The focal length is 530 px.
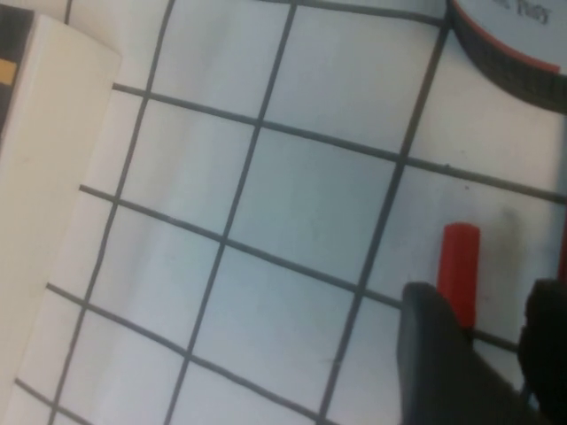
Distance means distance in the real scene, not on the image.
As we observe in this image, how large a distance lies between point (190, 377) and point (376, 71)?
119mm

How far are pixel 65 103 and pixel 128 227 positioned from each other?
49mm

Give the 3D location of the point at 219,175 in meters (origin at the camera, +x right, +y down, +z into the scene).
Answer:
(-0.020, -0.015, 0.187)

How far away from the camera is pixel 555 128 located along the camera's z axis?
14.4 cm

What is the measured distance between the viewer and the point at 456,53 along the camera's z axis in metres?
0.156

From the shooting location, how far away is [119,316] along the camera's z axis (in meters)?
0.201

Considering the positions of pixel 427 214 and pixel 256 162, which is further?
pixel 256 162

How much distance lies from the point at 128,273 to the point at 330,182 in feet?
0.278

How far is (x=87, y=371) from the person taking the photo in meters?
0.205

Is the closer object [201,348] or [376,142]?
[376,142]

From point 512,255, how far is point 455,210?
0.063 feet

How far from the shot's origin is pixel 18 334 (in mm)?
209

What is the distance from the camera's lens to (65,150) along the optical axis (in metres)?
0.197

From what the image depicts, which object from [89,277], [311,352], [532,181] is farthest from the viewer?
[89,277]

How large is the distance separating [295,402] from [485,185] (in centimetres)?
8.6

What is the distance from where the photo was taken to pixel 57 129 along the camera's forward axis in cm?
19.1

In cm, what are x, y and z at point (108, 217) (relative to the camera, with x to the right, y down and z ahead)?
(-6.4, 0.0, 20.6)

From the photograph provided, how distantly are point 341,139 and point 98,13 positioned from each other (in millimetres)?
114

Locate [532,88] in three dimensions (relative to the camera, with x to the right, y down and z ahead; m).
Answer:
(0.065, -0.033, 0.138)

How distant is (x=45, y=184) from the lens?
195 mm

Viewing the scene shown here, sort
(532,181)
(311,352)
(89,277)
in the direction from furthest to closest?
(89,277), (311,352), (532,181)

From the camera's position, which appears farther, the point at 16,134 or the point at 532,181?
the point at 16,134

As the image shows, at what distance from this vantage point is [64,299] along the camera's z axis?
0.692ft
